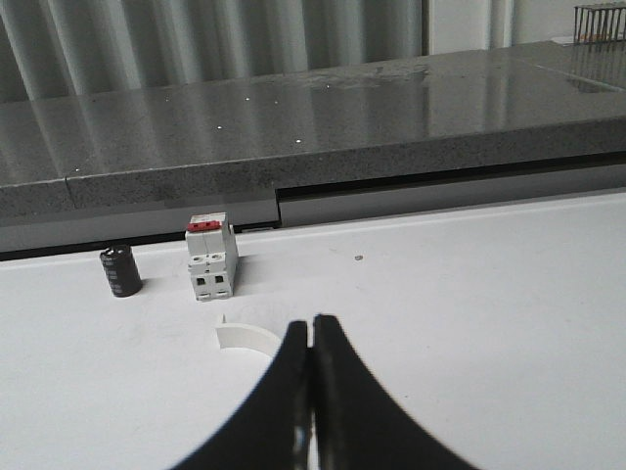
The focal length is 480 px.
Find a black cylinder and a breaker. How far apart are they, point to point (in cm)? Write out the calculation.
Black cylinder: at (120, 272), depth ≈ 48.1 cm
Breaker: at (211, 257), depth ≈ 46.1 cm
Difference across the image ≈ 9.6 cm
Depth difference = 48.1 − 46.1 = 2.0 cm
Distance = √(difference across the image² + depth difference²) = √(9.6² + 2.0²) = 9.8 cm
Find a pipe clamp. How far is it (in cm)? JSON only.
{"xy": [246, 338], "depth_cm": 39.7}
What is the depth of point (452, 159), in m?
0.55
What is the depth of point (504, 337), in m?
0.38
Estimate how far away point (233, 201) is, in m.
0.58
